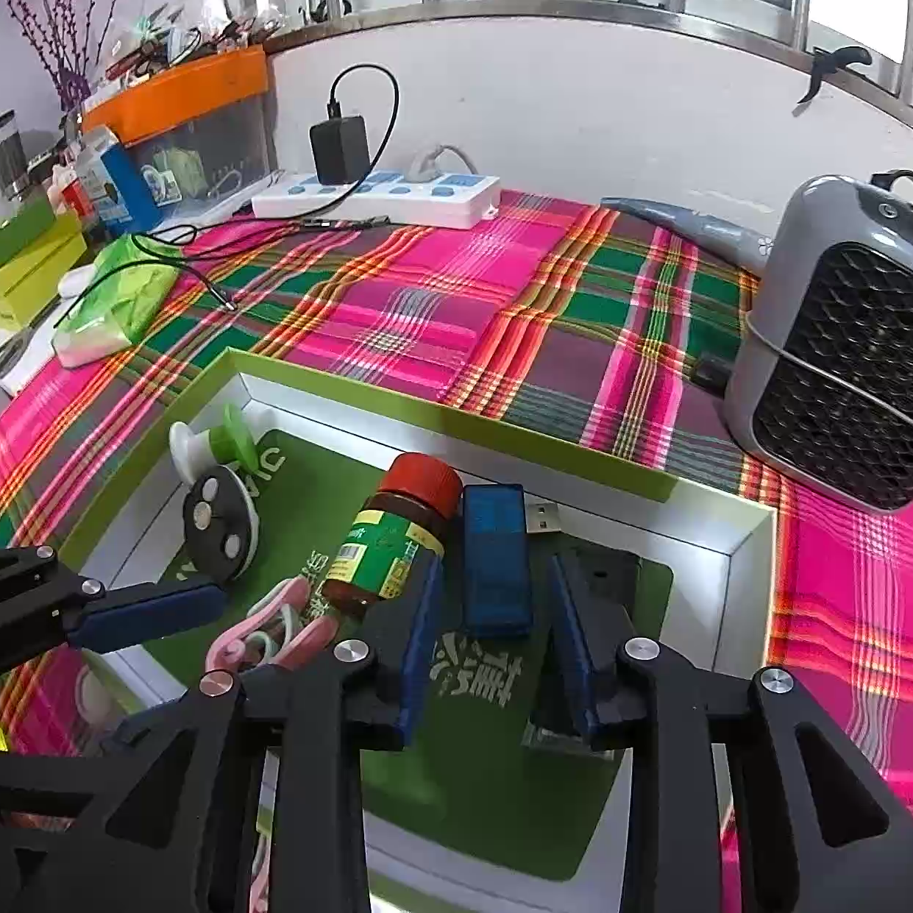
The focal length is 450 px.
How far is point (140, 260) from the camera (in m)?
0.26
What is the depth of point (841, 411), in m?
0.14
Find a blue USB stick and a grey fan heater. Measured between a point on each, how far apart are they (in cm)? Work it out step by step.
Blue USB stick: at (499, 608), depth ≈ 13.1 cm
Grey fan heater: at (851, 316), depth ≈ 11.2 cm
Offset across the image ≈ 15.2 cm
Depth offset = 13.1 - 11.2 = 1.9 cm
Total distance = √(offset across the image² + depth offset²) = √(15.2² + 1.9²) = 15.3 cm
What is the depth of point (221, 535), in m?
0.14
